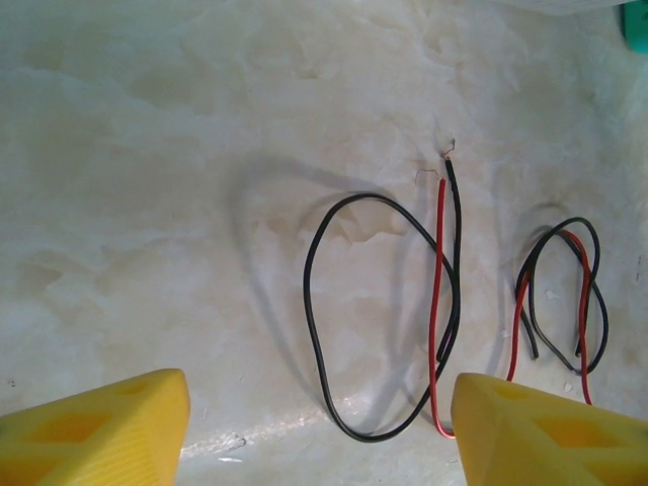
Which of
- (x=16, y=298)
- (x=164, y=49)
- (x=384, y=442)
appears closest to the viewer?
(x=16, y=298)

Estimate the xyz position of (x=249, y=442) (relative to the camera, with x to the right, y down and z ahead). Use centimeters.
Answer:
(-3.1, 9.1, 18.4)

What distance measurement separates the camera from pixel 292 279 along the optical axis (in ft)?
0.63

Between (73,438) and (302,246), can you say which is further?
(302,246)

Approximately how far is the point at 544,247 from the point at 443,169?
103 millimetres

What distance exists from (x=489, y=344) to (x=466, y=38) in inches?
7.50

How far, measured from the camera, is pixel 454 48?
23.7cm

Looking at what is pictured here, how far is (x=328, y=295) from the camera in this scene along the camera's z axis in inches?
7.92

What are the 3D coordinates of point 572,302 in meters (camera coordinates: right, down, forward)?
(0.188, 0.041, 0.290)

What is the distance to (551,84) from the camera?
0.28 meters

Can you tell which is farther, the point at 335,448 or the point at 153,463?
the point at 335,448

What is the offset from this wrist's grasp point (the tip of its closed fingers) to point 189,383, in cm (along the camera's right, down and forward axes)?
(-5.6, 2.5, 7.8)

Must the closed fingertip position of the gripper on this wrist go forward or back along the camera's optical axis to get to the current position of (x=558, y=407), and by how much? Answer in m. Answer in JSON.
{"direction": "back", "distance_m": 0.021}

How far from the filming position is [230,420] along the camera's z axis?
0.589 ft

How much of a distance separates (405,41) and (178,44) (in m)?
0.12

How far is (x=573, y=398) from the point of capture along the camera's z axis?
292mm

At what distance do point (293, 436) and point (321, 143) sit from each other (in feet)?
0.47

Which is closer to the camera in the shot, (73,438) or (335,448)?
(73,438)

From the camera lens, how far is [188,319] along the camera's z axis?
17.2 cm

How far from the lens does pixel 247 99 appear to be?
0.18 meters

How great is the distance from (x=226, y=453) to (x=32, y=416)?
128mm

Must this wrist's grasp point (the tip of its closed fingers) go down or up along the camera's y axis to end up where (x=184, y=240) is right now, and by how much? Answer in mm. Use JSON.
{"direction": "up", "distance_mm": 37}

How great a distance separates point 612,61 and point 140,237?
36.5 cm

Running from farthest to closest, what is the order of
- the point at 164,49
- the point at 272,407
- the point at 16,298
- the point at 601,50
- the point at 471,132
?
the point at 601,50, the point at 471,132, the point at 272,407, the point at 164,49, the point at 16,298

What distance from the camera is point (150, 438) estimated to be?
0.247ft

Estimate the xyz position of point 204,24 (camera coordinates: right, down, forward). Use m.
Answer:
(-0.050, -0.097, 0.173)

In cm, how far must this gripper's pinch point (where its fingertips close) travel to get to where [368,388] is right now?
12.8
